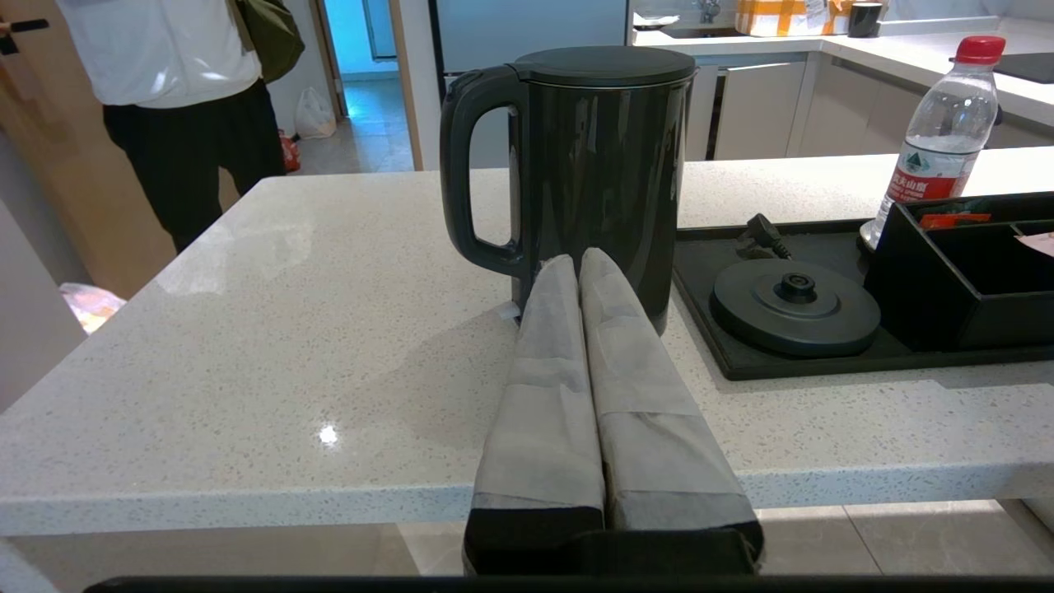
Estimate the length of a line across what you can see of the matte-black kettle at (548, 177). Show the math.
Actual span ≈ 17.2 cm
Opposite edges: (441, 165), (678, 192)
Span in the image = sqrt((678 - 441)^2 + (192 - 165)^2) = 239 px
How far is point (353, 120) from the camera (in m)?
4.92
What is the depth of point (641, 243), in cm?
40.5
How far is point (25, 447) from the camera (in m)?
0.41
